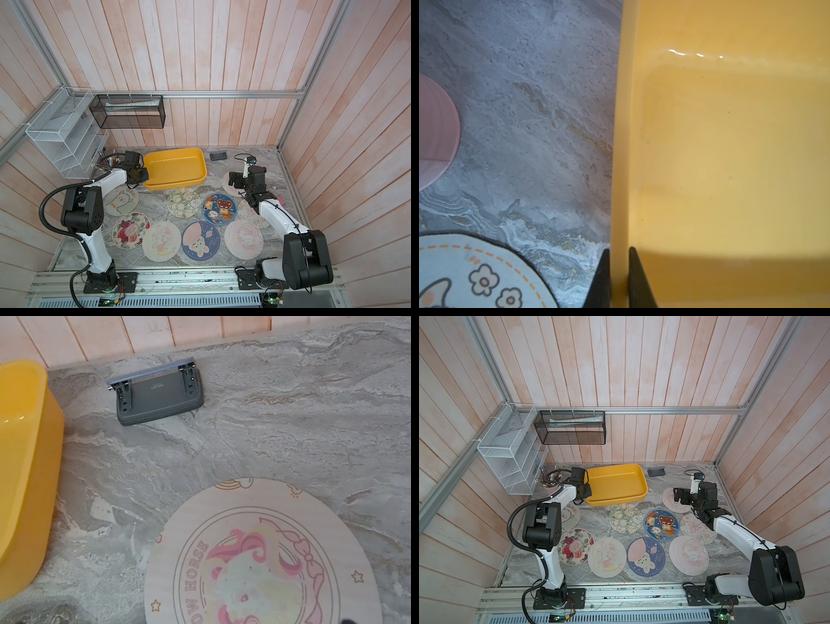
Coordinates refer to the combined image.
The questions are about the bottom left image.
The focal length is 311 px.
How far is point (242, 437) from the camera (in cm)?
33.0
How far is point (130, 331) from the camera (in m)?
0.439
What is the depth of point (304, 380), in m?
0.351
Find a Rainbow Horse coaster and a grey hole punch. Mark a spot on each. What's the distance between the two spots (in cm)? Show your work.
Rainbow Horse coaster: at (265, 598), depth ~ 24.5 cm
Grey hole punch: at (158, 397), depth ~ 36.6 cm
Gap across the image ~ 19.6 cm
Depth gap = 36.6 - 24.5 = 12.1 cm
Total distance = sqrt(gap across the image**2 + depth gap**2) = sqrt(19.6**2 + 12.1**2) = 23.0 cm
